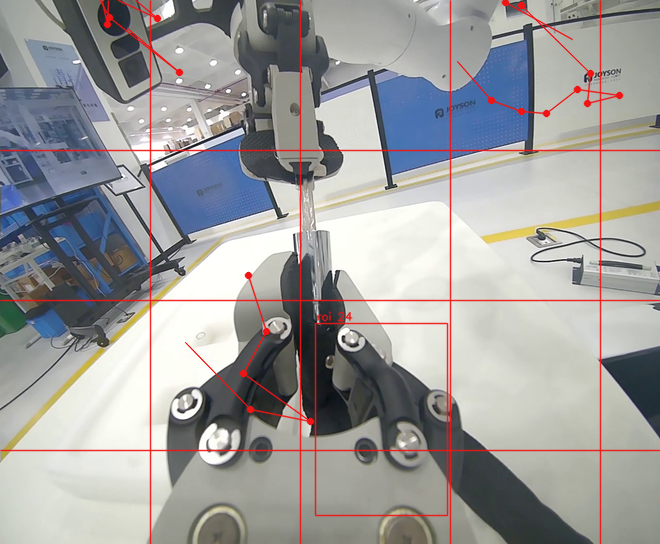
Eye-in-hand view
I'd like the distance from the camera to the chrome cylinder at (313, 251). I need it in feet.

Around 0.4 feet.

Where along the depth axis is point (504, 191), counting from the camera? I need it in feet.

Around 6.2 feet.

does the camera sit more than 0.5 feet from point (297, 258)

No.

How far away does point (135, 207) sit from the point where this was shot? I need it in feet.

Around 9.6 feet.

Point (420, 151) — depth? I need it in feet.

Around 8.7 feet.

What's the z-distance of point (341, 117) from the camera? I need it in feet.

Around 8.6 feet.

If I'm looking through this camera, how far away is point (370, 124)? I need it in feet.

Around 8.6 feet.

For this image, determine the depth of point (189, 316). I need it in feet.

Around 1.1 feet.

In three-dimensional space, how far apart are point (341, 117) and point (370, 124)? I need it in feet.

Around 1.1 feet.

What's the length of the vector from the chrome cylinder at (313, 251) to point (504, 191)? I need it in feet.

Around 8.0 feet.

